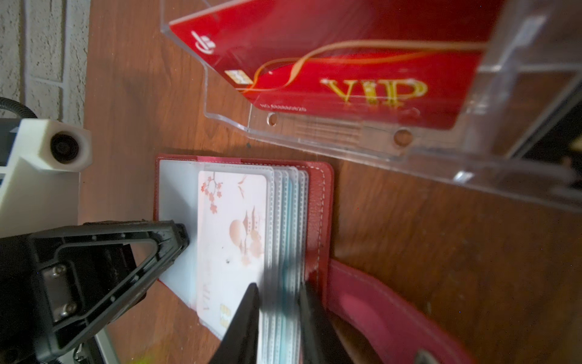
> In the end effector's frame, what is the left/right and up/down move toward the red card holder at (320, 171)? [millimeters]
Go 20 mm to the right and 48 mm up.
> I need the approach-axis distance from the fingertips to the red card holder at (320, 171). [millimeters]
Around 22 mm to go.
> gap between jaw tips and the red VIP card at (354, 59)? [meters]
Estimated at 0.092 m.
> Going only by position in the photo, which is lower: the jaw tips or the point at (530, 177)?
In the photo, the jaw tips appear lower than the point at (530, 177).
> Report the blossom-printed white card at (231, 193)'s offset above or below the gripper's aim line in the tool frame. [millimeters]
It's 35 mm up.
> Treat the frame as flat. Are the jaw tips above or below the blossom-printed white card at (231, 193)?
The jaw tips appear below the blossom-printed white card at (231, 193) in the frame.
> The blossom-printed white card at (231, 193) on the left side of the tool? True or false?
True.
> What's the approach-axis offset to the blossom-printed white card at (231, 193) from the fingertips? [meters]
The blossom-printed white card at (231, 193): 0.027 m.
